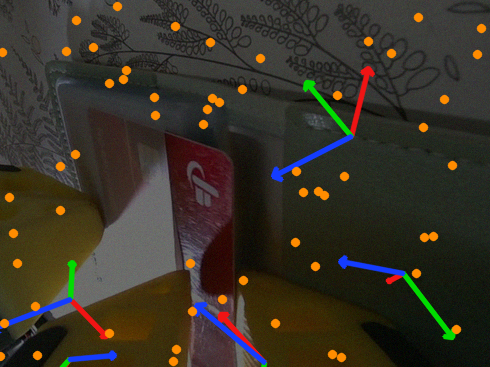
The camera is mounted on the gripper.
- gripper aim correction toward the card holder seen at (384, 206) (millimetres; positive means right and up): (29, 38)
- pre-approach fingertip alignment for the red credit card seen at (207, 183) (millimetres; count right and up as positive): (-1, 33)
